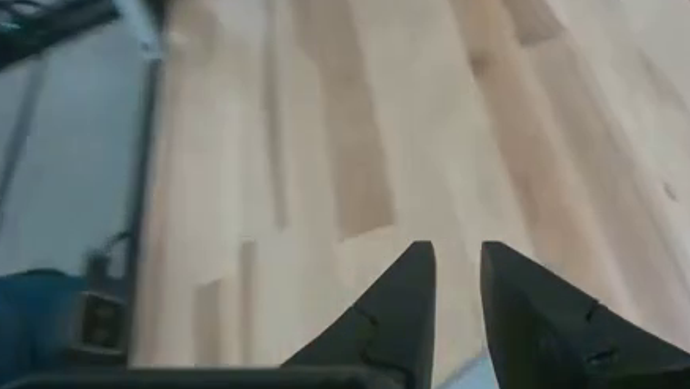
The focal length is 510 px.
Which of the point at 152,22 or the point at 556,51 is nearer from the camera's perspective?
the point at 556,51

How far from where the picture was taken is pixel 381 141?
0.419m

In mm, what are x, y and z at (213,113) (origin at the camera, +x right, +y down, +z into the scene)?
(-127, -81, 522)

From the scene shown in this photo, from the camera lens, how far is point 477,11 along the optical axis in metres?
0.439

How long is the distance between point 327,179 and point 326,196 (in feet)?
0.053

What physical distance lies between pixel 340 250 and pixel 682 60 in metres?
0.286

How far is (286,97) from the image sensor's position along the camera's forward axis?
49.0 centimetres

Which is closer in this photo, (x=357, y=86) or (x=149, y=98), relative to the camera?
(x=357, y=86)

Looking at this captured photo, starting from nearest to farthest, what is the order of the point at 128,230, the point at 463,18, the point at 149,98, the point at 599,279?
the point at 599,279 → the point at 463,18 → the point at 128,230 → the point at 149,98

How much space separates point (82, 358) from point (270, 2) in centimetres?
38.5

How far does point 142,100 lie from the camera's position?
0.583 metres

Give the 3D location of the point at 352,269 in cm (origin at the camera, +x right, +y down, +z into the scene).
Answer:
(0.7, 5.4, 37.9)

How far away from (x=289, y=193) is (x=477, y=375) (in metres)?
0.211

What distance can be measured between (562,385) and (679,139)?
1.069 ft

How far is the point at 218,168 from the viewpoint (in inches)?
19.07

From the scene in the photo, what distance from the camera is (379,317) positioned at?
0.071 metres

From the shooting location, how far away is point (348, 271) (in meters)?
0.380

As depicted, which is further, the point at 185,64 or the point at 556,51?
the point at 185,64

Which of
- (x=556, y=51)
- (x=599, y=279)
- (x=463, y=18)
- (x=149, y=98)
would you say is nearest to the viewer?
(x=599, y=279)

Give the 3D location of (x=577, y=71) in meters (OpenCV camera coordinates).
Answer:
(0.178, -0.094, 0.371)

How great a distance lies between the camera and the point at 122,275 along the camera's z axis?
0.466 meters

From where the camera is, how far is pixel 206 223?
1.507ft

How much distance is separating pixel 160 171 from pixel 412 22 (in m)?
0.279
